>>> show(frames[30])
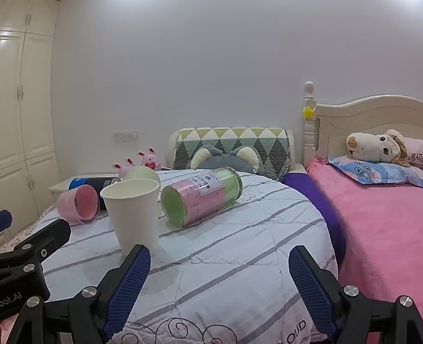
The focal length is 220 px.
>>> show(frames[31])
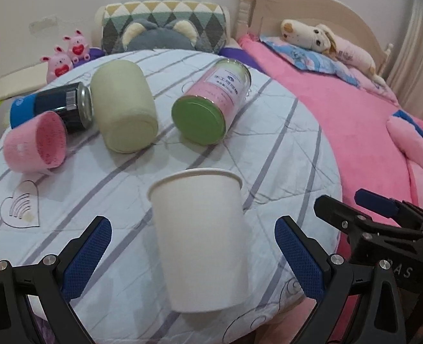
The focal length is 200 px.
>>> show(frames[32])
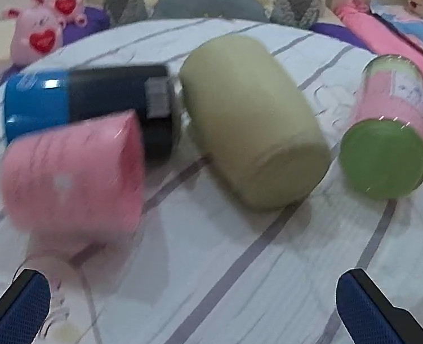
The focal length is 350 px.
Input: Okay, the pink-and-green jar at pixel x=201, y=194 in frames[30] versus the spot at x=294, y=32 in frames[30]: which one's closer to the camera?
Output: pink-and-green jar at pixel x=201, y=194 in frames[30]
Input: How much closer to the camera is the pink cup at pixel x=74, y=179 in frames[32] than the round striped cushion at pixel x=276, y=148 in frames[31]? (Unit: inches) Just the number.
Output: 3.9
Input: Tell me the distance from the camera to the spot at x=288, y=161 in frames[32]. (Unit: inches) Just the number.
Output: 7.2
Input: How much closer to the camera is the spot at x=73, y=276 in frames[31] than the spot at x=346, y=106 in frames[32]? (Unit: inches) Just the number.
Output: 10.3
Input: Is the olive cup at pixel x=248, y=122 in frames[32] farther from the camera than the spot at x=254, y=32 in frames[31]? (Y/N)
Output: N
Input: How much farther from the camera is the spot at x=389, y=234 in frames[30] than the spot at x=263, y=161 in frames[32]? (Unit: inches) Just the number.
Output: 10.9
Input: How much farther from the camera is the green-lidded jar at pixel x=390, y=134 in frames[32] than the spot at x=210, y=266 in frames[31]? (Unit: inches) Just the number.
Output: 3.6
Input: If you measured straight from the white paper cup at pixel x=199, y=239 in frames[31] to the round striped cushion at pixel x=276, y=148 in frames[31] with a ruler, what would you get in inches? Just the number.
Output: 7.0
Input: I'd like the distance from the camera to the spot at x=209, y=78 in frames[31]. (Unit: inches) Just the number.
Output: 8.3
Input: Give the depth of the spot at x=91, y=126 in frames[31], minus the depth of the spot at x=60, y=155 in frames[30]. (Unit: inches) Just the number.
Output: -60.2
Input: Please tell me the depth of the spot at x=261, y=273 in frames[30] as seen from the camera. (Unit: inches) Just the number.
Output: 8.0
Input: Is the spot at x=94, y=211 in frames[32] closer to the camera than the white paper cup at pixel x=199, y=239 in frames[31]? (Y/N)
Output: N
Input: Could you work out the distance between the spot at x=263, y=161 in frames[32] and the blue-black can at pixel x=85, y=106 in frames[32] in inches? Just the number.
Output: 4.2
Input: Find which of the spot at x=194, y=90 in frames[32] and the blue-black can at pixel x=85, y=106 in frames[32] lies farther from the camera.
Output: spot at x=194, y=90 in frames[32]
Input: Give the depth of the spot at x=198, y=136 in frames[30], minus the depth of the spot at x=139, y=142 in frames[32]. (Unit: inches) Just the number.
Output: 43.1
